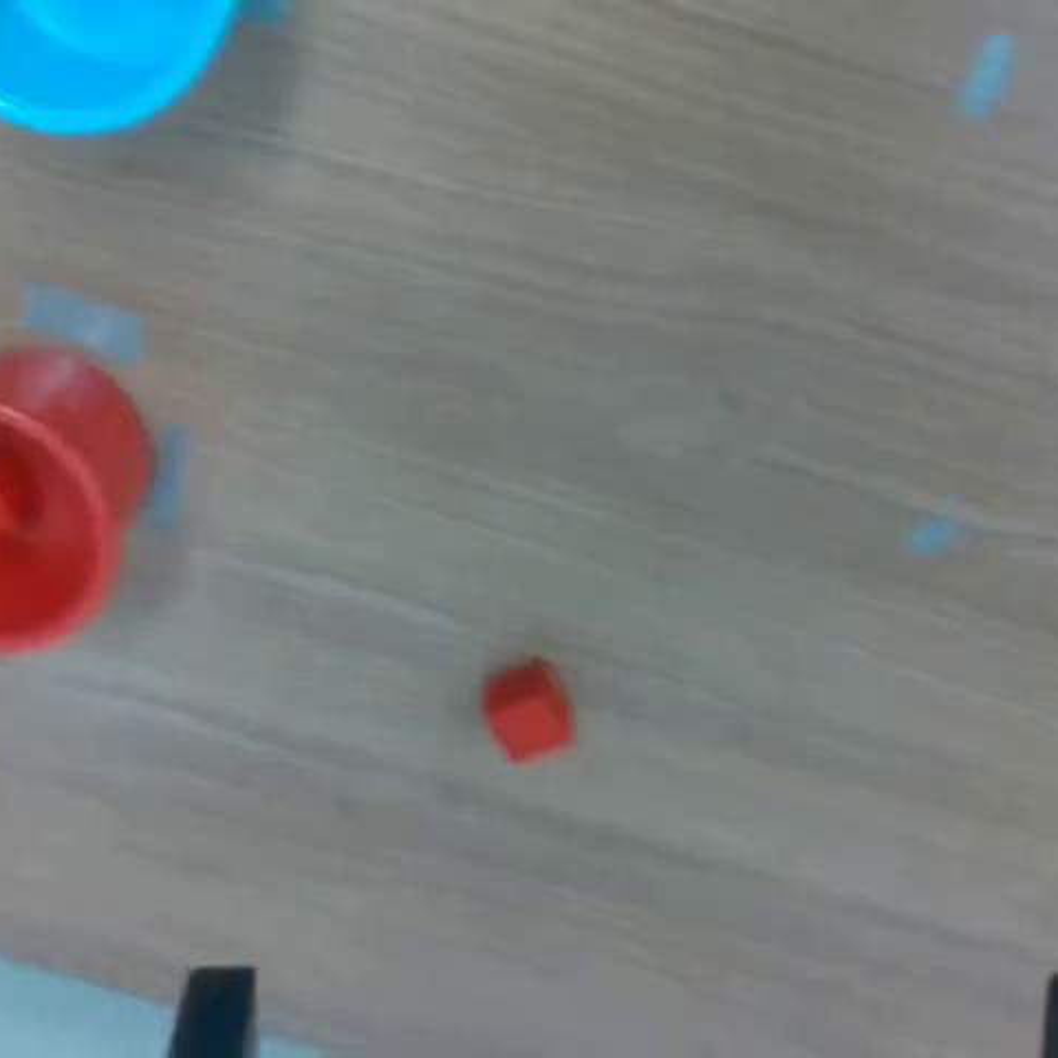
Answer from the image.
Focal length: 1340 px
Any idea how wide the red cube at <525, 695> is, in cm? 3 cm
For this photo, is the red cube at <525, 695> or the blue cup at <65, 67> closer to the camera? The blue cup
